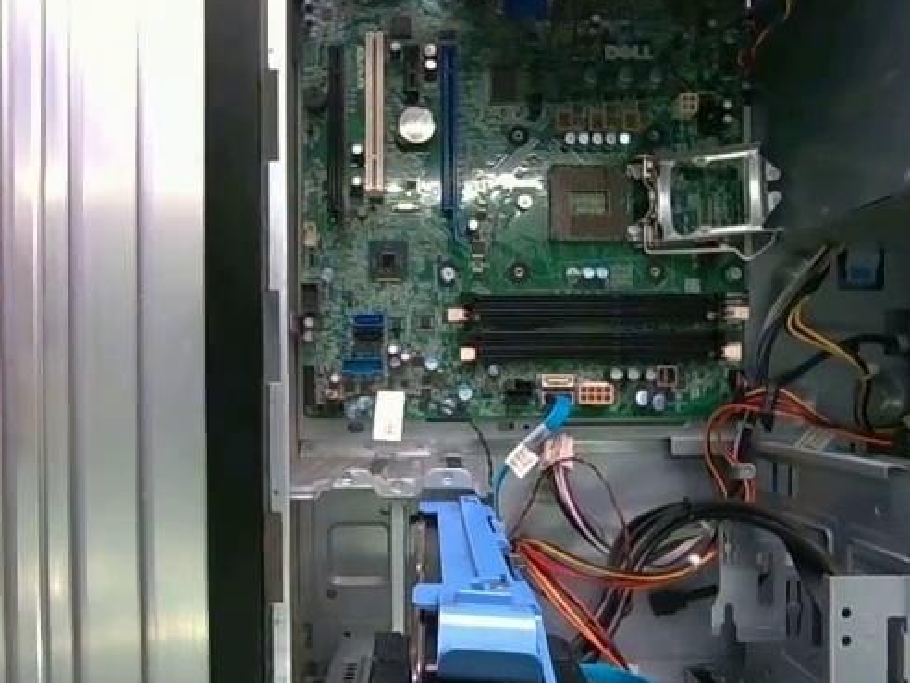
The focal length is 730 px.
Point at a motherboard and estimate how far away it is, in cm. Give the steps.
Position in the image: (481, 280)
Endpoints: (520, 417), (525, 4)
Size in the image = sqrt((525 - 520)^2 + (417 - 4)^2) = 413 px
True size ≈ 22.7 cm
Depth = focal length * true size / size in the image = 730 * 22.7 / 413 = 40.1 cm
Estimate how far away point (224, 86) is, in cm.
24.5
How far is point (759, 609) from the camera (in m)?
0.359
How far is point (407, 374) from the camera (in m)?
0.401
